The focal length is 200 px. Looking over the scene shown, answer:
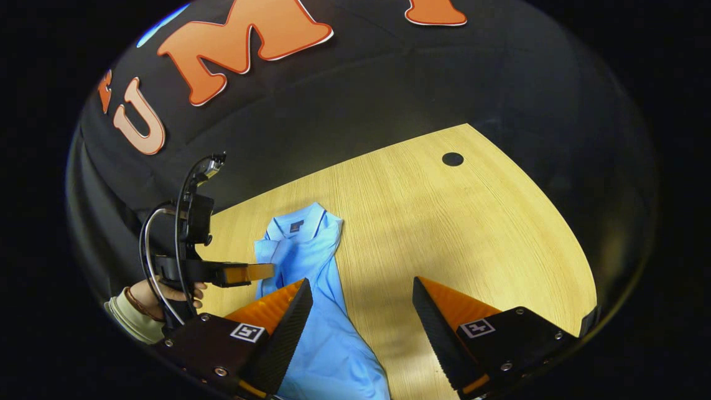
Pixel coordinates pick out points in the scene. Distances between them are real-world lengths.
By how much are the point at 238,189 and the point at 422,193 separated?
57.1 centimetres

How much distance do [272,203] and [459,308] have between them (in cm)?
59.7

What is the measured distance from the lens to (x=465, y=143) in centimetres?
47.3

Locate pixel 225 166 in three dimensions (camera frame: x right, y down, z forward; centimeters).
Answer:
(-38.8, -11.2, 49.7)

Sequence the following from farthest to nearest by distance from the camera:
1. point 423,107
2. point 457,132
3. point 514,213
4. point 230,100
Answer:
point 457,132 → point 423,107 → point 230,100 → point 514,213

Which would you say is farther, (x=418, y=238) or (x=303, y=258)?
(x=303, y=258)

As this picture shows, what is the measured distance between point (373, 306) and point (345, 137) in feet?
1.50

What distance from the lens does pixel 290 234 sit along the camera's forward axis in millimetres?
468

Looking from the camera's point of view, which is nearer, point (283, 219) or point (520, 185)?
point (520, 185)

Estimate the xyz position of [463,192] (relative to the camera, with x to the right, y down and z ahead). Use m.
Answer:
(0.227, -0.017, 0.377)

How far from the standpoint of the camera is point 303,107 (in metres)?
0.40

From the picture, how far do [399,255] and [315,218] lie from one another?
22.3 centimetres

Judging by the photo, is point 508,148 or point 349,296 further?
point 508,148

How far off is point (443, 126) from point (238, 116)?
566mm

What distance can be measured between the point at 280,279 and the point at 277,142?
380 millimetres

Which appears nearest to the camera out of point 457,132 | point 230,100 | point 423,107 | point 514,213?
point 514,213

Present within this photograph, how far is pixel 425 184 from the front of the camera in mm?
430

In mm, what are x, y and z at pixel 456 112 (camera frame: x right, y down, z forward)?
(294, -289, 476)

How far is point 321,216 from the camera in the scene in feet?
1.52

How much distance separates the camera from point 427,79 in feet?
1.22

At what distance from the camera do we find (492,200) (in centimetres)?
33.5

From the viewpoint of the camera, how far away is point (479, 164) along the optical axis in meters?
0.41

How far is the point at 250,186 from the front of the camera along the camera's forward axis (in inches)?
23.35
